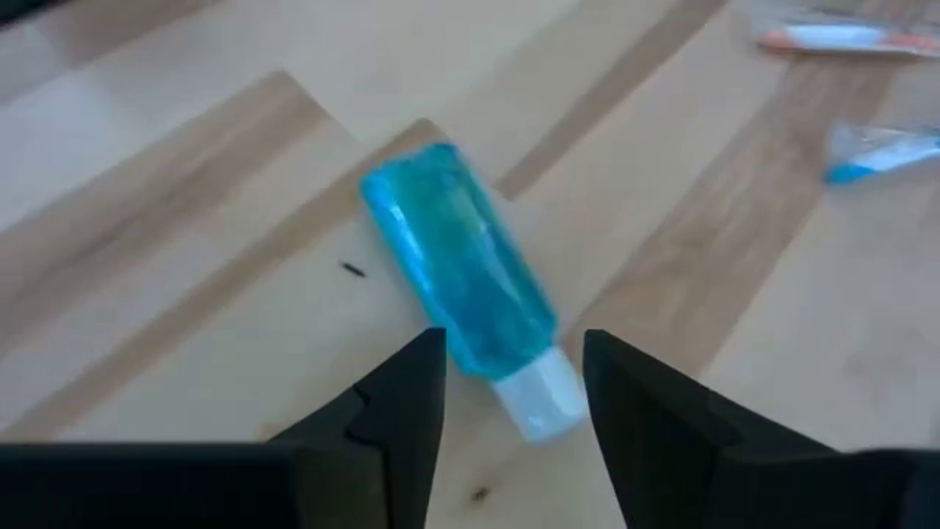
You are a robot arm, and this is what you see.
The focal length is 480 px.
Query: If something struck the blue white-capped tube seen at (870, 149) on its right as seen in the photo, would the blue white-capped tube move toward the edge or the middle of the frame?
Result: the middle
Query: Would a person facing the camera see the blue white-capped tube to the right of the bottle seen at (467, 274)?
Result: no
Query: Would the blue white-capped tube need a longer hook than the bottle seen at (467, 274) to pull it in to the camera?
Result: yes
Query: Which of the bottle seen at (467, 274) or the blue white-capped tube sits with a smaller gap to the image's upper border?
Result: the blue white-capped tube
